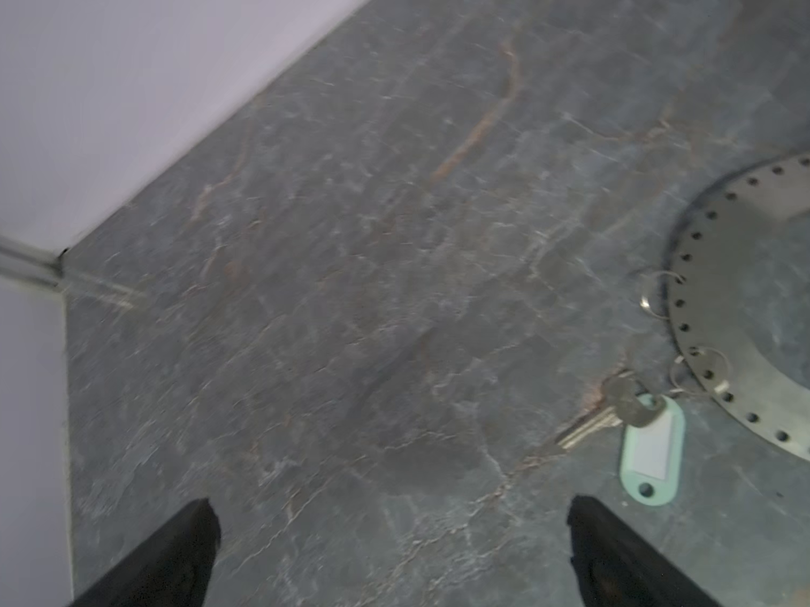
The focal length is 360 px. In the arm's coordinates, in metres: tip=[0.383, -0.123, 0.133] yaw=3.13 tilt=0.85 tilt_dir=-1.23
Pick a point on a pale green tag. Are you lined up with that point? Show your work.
Pale green tag: at (654, 444)
Where the gripper would land if lowered vertically: (464, 477)
Error right in the picture ≈ 0.094 m
Error up in the picture ≈ 0.017 m
Picture right, in the arm's axes = (cos(yaw), sin(yaw)) = (cos(3.13), sin(3.13)) = (-1.000, 0.012)
Picture up, in the arm's axes = (-sin(yaw), cos(yaw)) = (-0.012, -1.000)
Move = error right × picture right + error up × picture up = 0.094 × (-1.000, 0.012) + 0.017 × (-0.012, -1.000) = (-0.094, -0.016) m
New position = tip + move = (0.383, -0.123) + (-0.094, -0.016) = (0.289, -0.139) m
Distance to move = √((-0.094)² + (-0.016)²) = 0.095 m
Lined up (within 0.02 m)? 0.095 ≥ 0.02, so no
